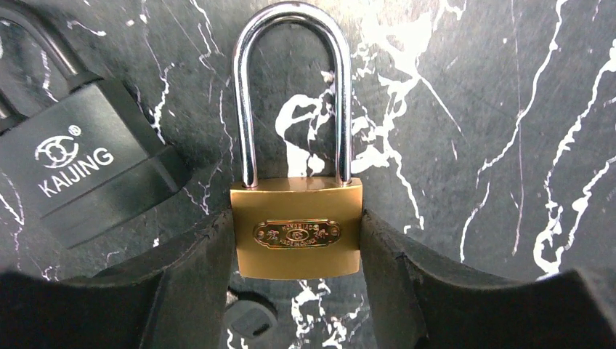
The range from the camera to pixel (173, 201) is 14.7 centimetres.
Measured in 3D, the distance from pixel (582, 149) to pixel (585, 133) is 0.8 centimetres.
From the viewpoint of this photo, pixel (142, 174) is 11.3 centimetres away.
